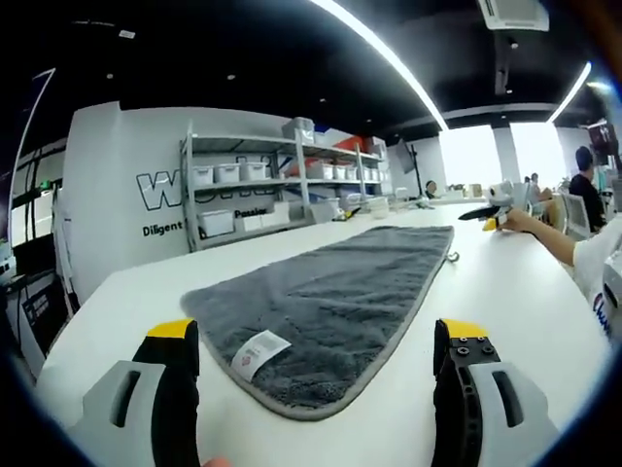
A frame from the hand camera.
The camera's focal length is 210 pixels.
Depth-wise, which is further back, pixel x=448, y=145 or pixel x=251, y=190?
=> pixel x=448, y=145
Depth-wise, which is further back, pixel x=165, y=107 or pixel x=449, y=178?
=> pixel x=449, y=178
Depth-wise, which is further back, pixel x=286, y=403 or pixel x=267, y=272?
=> pixel x=267, y=272
